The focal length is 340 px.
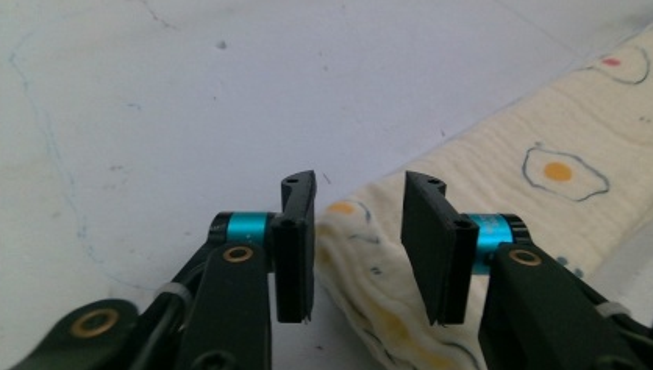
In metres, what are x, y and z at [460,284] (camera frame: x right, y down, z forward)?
(0.029, 0.022, 0.073)

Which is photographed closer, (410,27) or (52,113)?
(52,113)

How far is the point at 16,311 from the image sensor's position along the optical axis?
0.108 m

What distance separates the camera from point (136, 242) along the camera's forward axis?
0.124 meters

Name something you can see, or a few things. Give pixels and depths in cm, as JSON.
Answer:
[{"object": "cloth", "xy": [478, 200], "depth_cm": 12.3}]

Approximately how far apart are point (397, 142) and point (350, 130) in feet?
0.076

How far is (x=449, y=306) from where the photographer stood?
2.90 inches

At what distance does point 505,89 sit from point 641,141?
0.226 ft

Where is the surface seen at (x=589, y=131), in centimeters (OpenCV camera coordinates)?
(11.4, -2.3, 14.6)

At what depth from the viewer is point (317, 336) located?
0.113 metres

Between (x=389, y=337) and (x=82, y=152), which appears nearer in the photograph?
(x=389, y=337)

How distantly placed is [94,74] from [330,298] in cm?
15.7

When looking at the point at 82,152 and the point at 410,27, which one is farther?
the point at 410,27

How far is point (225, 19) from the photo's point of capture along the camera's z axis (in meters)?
0.201

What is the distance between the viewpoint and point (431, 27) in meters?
0.218

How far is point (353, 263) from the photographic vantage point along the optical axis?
9.7 centimetres

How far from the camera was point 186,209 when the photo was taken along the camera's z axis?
0.133 metres

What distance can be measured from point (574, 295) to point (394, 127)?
119mm
